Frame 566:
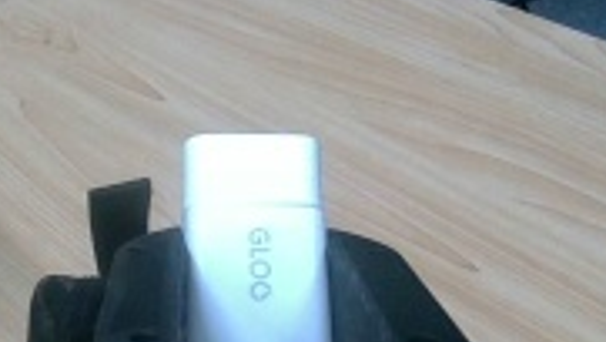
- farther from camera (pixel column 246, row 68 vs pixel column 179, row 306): pixel column 246, row 68
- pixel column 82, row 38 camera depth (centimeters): 42
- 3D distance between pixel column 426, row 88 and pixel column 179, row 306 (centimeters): 33
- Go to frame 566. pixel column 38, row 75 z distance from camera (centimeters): 39
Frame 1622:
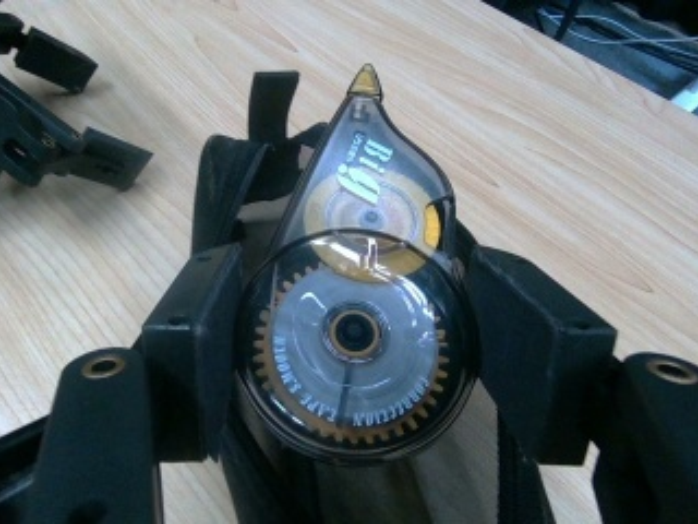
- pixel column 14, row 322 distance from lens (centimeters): 19
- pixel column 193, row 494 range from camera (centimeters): 17
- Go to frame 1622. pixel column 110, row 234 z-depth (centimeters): 23
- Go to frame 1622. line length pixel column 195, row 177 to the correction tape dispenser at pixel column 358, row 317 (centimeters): 20
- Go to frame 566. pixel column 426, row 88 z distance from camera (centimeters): 40
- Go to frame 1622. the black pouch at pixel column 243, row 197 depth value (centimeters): 17
